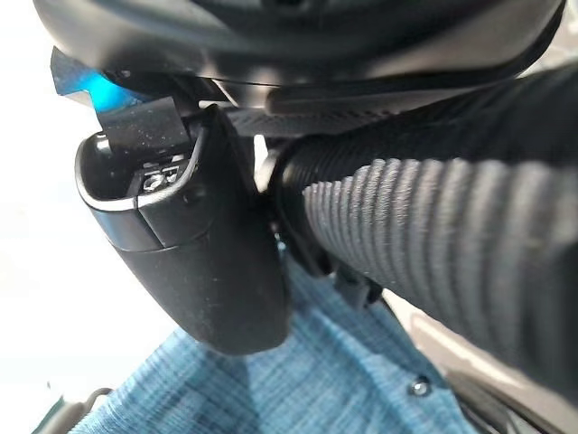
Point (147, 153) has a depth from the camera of 7 centimeters.
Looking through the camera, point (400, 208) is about 7 centimeters away.
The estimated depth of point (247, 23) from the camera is 4 centimeters.
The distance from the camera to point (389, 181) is 7 centimeters.
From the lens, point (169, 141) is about 6 centimeters away.
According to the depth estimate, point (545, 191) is 5 centimeters from the camera.
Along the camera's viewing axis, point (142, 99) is 6 centimeters out.
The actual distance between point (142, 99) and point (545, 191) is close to 8 centimeters.
